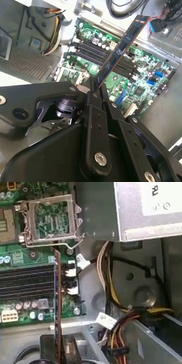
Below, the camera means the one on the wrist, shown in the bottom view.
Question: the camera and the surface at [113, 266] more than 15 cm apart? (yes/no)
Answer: yes

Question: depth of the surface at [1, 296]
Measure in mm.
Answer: around 334 mm

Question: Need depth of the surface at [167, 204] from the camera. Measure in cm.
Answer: around 21.6 cm

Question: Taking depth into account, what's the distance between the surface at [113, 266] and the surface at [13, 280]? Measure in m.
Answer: around 0.120 m

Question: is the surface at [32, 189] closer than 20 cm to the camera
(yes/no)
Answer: no

